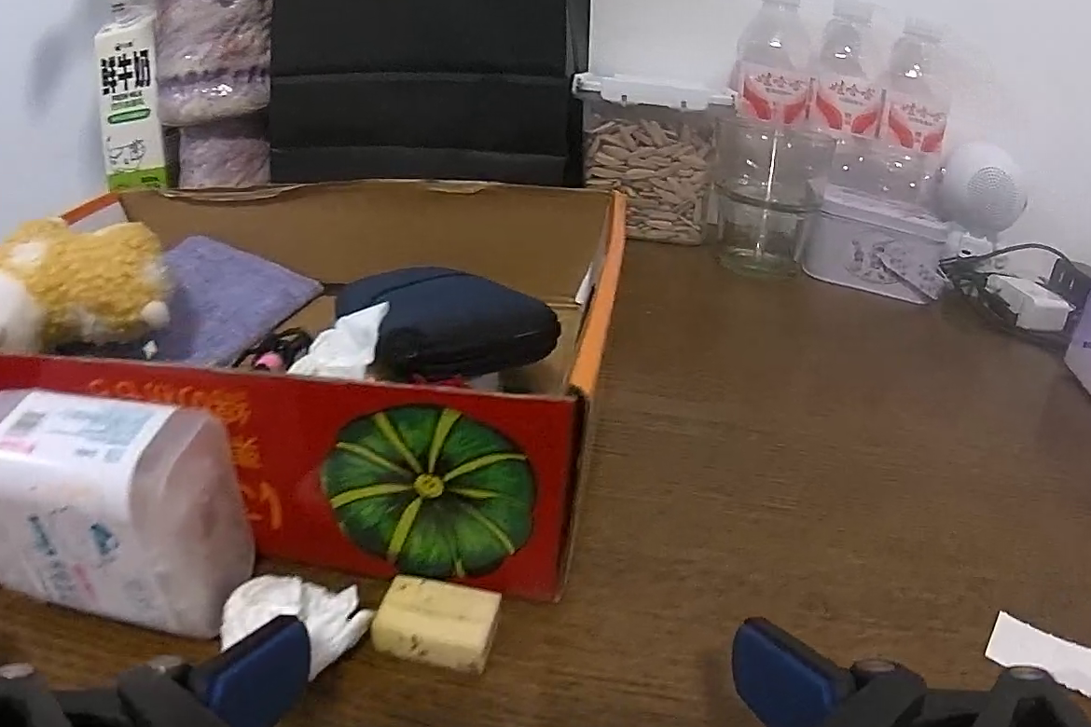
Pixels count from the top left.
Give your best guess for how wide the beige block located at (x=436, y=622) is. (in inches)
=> 1.3in
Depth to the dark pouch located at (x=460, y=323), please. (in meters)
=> 0.258m
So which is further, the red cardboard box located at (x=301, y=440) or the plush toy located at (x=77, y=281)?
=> The plush toy
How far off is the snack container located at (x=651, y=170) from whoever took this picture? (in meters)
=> 0.485m
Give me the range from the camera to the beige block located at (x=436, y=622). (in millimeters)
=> 182mm
